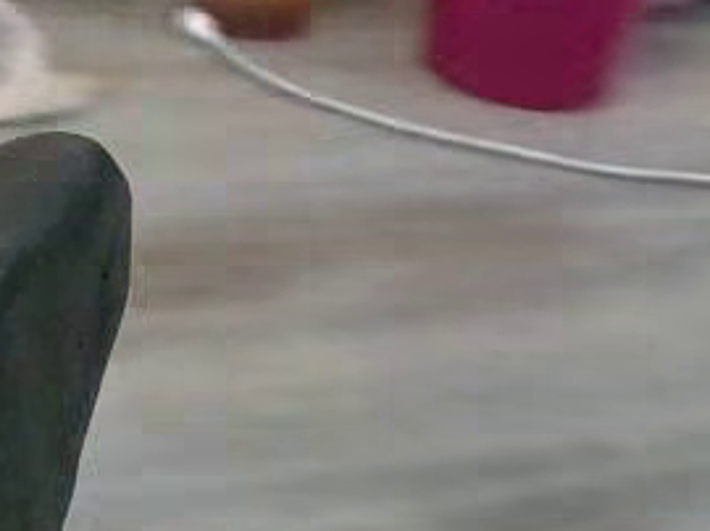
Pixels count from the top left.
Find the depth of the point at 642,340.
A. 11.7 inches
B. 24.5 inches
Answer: A.
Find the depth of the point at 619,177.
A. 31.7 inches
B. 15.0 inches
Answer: B.
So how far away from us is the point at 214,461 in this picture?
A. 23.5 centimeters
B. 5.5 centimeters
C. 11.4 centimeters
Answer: A.
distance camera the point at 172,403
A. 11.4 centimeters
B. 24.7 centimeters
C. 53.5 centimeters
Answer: B.
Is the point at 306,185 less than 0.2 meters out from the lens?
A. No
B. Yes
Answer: A.
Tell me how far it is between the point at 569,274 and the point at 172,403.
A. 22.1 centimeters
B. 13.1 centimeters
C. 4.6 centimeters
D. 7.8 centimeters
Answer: B.
